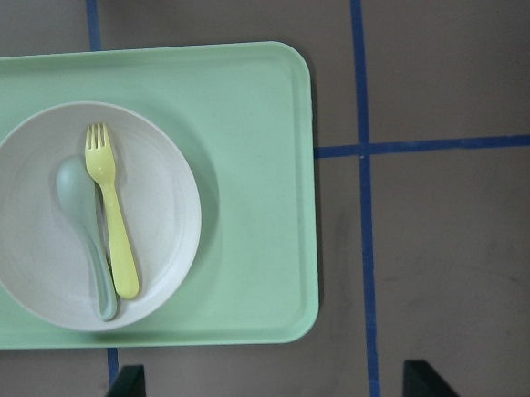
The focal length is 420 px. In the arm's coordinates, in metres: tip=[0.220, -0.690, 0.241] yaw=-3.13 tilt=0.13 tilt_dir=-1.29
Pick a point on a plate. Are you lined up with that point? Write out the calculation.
Plate: pixel (34, 250)
Going straight down, the gripper lands at: (264, 289)
Gap right in the image ≈ -0.218 m
Gap up in the image ≈ 0.041 m
Image right, in the arm's axes = (cos(yaw), sin(yaw)) = (cos(-3.13), sin(-3.13)) = (-1.000, -0.012)
Image up, in the arm's axes = (-sin(yaw), cos(yaw)) = (0.012, -1.000)
Move = gap right × image right + gap up × image up = -0.218 × (-1.000, -0.012) + 0.041 × (0.012, -1.000) = (0.218, -0.038) m
Target = tip + move = (0.220, -0.690) + (0.218, -0.038) = (0.438, -0.728) m
Distance to move = √(0.218² + (-0.038)²) = 0.221 m
Lined up (within 0.02 m)? 0.221 ≥ 0.02, so no
